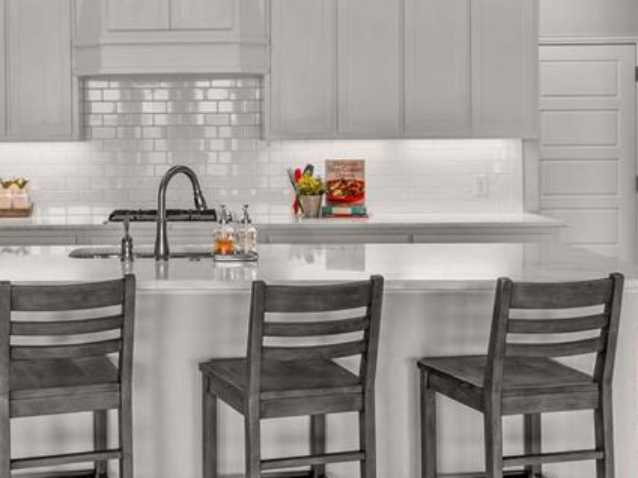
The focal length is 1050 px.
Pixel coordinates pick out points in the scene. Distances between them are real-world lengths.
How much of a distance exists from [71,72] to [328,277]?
3.21m

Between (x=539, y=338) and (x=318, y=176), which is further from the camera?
(x=318, y=176)

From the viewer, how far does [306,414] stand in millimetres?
3552

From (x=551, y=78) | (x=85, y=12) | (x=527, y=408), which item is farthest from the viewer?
(x=551, y=78)

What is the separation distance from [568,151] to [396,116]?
2.41m

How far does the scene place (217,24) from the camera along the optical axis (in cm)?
616

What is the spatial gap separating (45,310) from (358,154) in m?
3.87

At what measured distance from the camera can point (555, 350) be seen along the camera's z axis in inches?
143

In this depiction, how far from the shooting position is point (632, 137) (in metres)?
8.53

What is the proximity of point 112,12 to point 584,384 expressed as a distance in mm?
3649

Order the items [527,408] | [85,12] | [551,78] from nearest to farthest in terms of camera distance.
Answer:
[527,408] < [85,12] < [551,78]

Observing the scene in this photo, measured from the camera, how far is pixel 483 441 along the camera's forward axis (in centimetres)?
415

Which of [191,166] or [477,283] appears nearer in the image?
[477,283]

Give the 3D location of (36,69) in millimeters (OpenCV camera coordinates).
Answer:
(-1732, -1038, 6260)

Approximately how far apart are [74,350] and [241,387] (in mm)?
559

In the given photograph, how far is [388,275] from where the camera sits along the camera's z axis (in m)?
3.81

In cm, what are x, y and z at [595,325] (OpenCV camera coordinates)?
(87, 27, 359)

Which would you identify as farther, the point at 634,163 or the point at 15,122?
the point at 634,163

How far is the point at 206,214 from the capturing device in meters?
5.67

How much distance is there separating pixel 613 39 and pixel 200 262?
541cm

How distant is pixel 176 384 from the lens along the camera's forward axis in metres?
4.01

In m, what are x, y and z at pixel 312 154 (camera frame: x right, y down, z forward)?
(-0.05, -0.56, 6.88)

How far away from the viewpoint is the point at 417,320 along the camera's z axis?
411 centimetres
